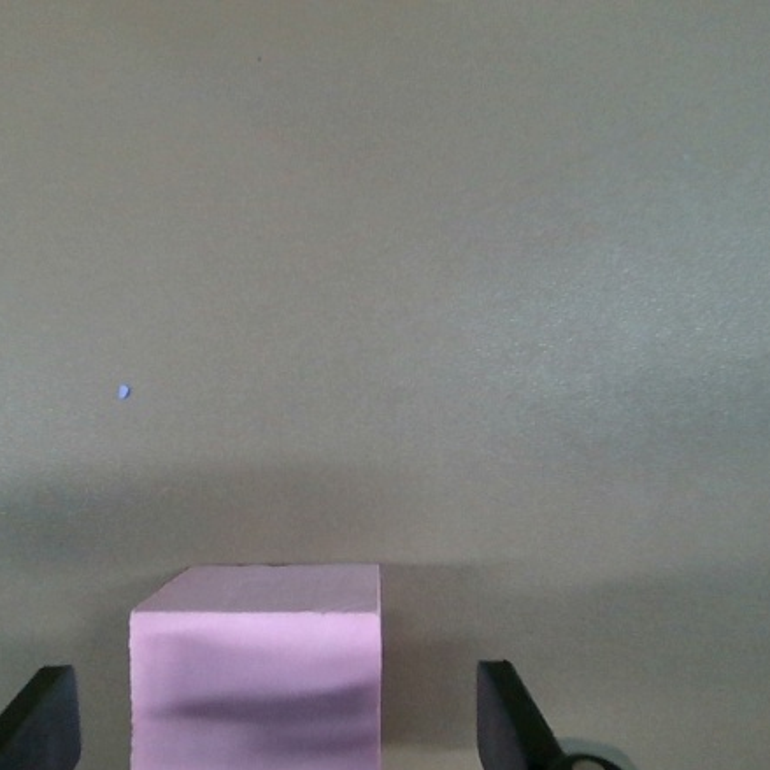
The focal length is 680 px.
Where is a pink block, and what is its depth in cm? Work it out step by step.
Location: (255, 658)
Edges: (132, 705), (380, 702)
Apparent size = √((380 − 132)² + (705 − 702)²) = 248 px
True size ≈ 6.2 cm
Distance from the camera = focal length × true size / apparent size = 680 × 6.2 / 248 = 17.0 cm
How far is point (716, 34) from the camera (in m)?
0.218
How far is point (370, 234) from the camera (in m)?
0.226
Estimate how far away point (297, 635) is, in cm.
16.7
